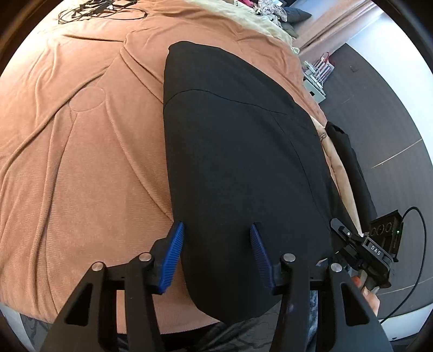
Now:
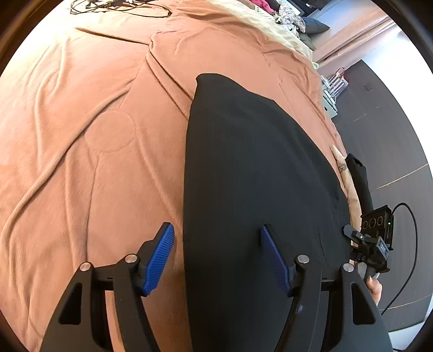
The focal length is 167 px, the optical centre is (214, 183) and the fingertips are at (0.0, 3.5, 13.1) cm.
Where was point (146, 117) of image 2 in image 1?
[114, 88]
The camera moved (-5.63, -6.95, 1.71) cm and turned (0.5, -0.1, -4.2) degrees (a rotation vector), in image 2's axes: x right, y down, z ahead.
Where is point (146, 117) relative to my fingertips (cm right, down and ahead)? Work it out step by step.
Match in image 1: (114, 88)
Lens distortion: too large to triangulate
Depth ≈ 15.5 cm
Right of the camera ≈ -7.2 cm
Down from the camera ≈ -6.9 cm
Offset = (right, down, depth) − fingertips = (-7.2, -6.9, 15.5) − (0.0, 3.5, 13.1) = (-7.2, -10.4, 2.4) cm
Between the fingers? no
